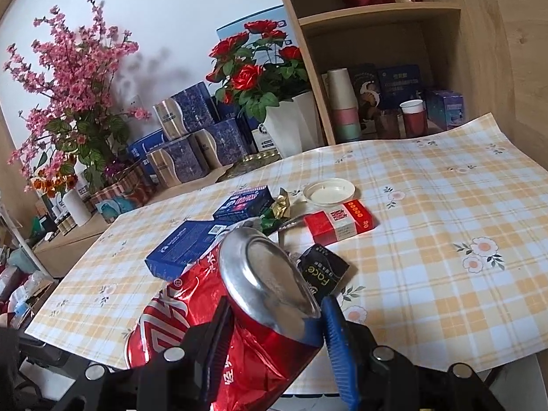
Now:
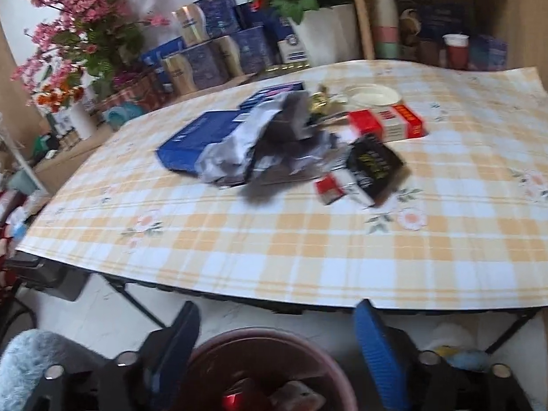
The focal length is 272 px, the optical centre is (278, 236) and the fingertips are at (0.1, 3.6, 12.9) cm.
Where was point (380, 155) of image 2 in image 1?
[324, 265]
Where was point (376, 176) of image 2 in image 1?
[322, 283]
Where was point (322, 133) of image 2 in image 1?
[285, 237]
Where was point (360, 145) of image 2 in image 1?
[307, 258]
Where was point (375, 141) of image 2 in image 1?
[320, 251]
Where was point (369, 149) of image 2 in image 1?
[315, 261]
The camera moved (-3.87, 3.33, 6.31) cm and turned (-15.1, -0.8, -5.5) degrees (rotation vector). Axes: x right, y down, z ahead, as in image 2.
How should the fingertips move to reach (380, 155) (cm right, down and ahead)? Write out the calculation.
Same point in image 1: (324, 265)
Lens distortion: too large to triangulate
Estimated depth: about 23.3 cm
Right of the camera: about 9.5 cm
Down from the camera: about -7.6 cm
Offset = (right, down, depth) - fingertips = (9.5, -7.6, 23.3) - (0.1, 3.6, 12.9) = (9.4, -11.2, 10.4) cm
Is that point where the fingertips would close? no
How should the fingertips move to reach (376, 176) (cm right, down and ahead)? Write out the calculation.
Same point in image 1: (322, 283)
Lens distortion: too large to triangulate
Estimated depth: about 22.8 cm
Right of the camera: about 8.8 cm
Down from the camera: about -5.4 cm
Offset = (right, down, depth) - fingertips = (8.8, -5.4, 22.8) - (0.1, 3.6, 12.9) = (8.7, -9.0, 9.9) cm
Is that point where the fingertips would close? no
